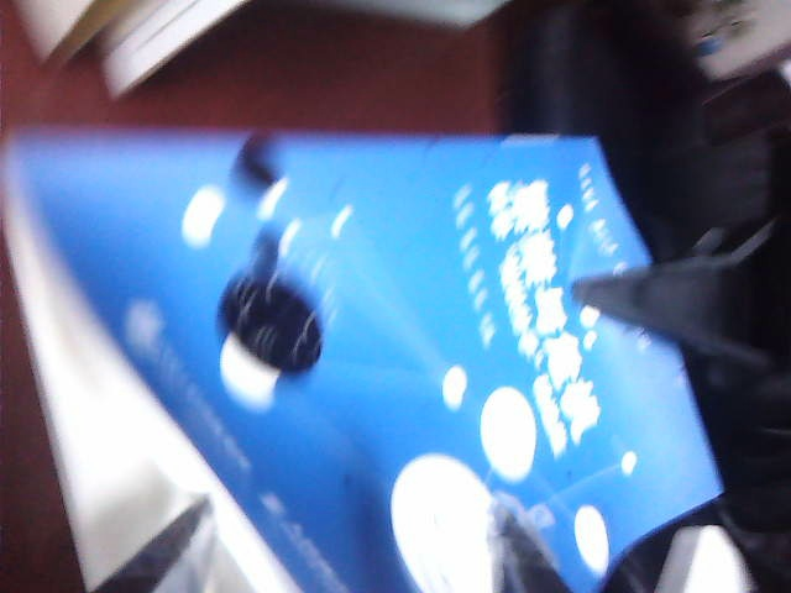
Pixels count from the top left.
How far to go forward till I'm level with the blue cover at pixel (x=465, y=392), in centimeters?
Approximately 11.9 cm.
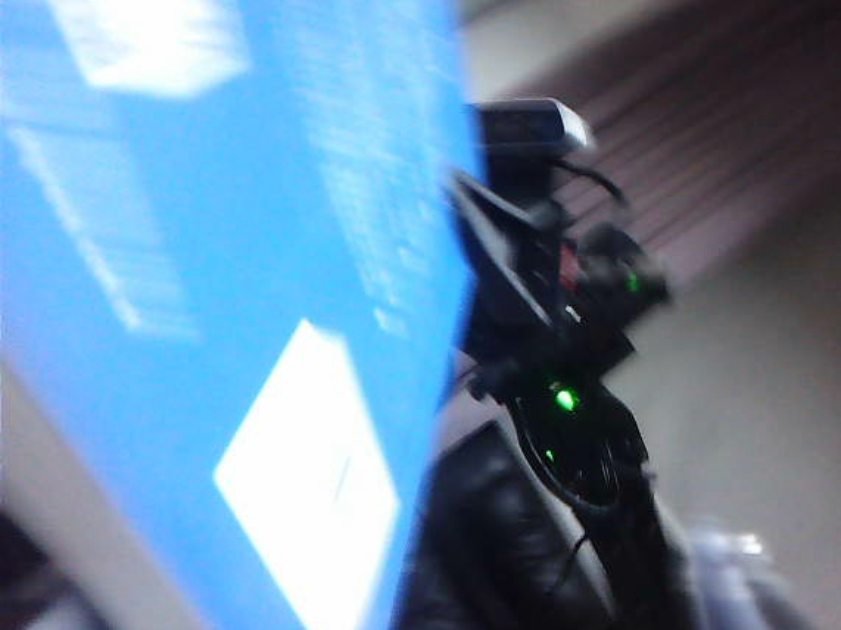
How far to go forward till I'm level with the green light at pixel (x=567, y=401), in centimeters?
Approximately 24.7 cm.
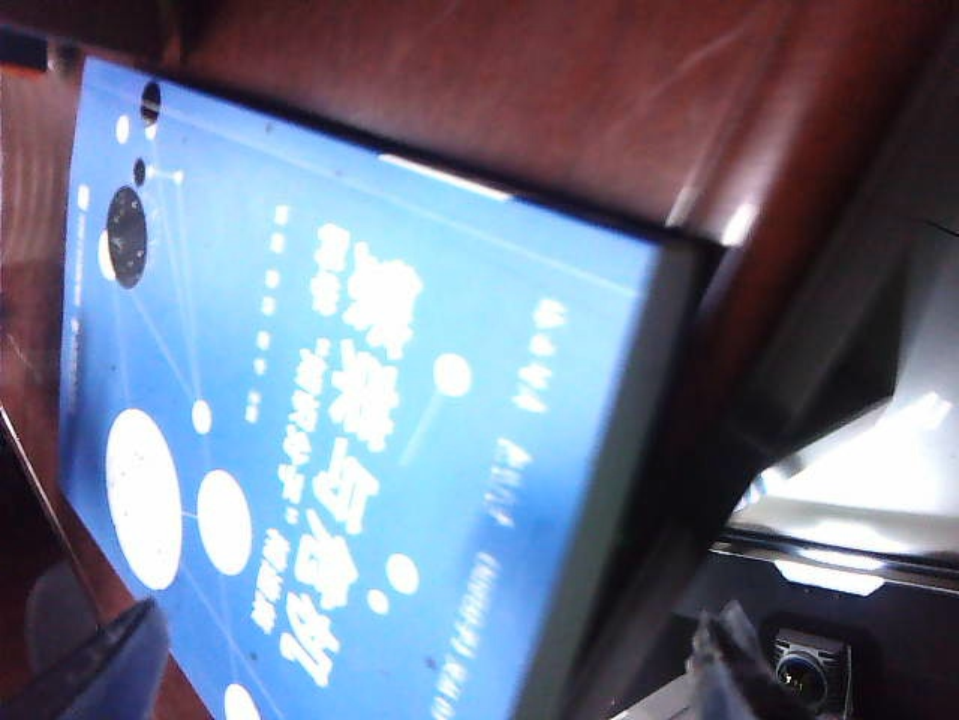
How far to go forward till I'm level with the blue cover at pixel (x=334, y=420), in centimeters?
Approximately 6.0 cm.
